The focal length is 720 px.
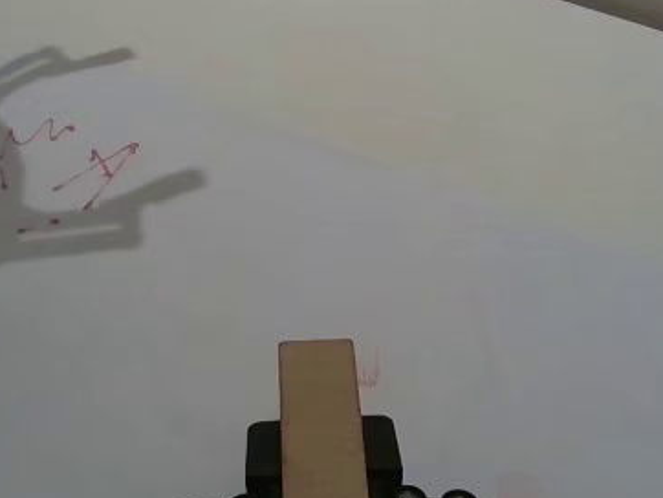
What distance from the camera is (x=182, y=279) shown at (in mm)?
224

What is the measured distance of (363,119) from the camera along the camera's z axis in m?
0.27

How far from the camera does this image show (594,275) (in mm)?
226

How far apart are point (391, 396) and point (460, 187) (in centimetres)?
8.5

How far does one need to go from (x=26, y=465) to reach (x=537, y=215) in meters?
0.17

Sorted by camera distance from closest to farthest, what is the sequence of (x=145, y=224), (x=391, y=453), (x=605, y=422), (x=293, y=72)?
(x=391, y=453) < (x=605, y=422) < (x=145, y=224) < (x=293, y=72)

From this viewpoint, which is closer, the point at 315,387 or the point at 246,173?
the point at 315,387

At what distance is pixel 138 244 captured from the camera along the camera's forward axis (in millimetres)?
233

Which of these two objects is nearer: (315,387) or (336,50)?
(315,387)

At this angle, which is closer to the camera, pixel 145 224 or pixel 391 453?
pixel 391 453

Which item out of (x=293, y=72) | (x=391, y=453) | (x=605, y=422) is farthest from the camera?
(x=293, y=72)

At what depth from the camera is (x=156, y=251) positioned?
231 mm

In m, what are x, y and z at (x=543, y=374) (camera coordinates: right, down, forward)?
(0.059, 0.035, 0.204)

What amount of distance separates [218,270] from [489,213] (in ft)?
0.30

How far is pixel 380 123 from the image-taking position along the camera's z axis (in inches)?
10.67

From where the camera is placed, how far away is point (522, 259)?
230mm

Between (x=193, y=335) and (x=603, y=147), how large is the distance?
0.525ft

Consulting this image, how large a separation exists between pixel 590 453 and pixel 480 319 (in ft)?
0.16

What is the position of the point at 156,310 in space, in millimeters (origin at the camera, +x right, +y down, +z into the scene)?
(-53, 19, 216)

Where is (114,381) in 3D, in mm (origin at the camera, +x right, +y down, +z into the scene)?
(-61, 38, 201)

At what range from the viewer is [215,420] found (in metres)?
0.19

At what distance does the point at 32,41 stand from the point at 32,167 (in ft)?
0.27

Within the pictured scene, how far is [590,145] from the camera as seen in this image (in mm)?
263
